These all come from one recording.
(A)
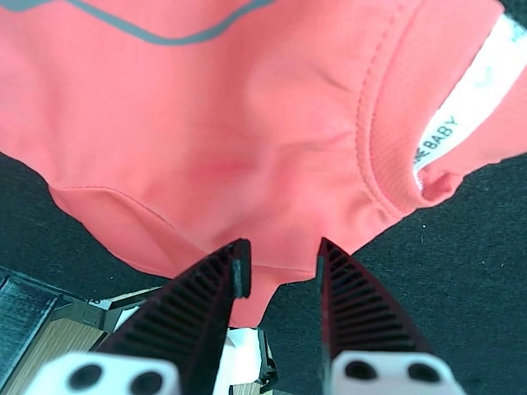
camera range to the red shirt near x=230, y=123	5.2 in
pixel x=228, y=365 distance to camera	10.7 in
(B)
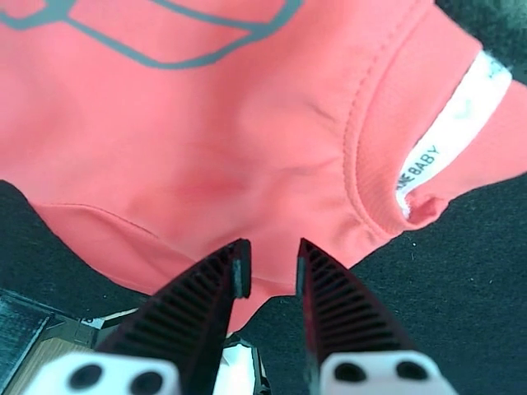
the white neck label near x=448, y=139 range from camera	4.4 in
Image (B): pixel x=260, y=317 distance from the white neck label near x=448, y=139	6.6 in
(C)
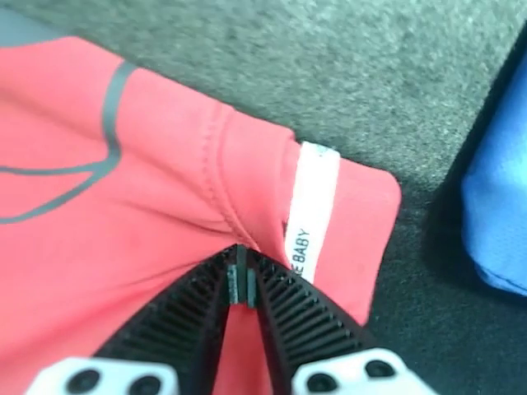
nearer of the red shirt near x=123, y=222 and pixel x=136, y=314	Pixel x=136, y=314
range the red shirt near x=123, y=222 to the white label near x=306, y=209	2.5 in
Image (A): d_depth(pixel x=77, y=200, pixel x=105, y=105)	1.1 in
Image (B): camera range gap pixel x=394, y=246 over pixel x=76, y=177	1.0 in
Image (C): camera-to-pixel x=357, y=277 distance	5.3 in
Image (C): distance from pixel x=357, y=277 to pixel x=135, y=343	3.2 in
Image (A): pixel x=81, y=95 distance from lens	5.5 in
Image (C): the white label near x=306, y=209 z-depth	5.0 in
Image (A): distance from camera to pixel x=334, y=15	3.8 in
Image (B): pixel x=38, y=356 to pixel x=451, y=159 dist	11.6 in
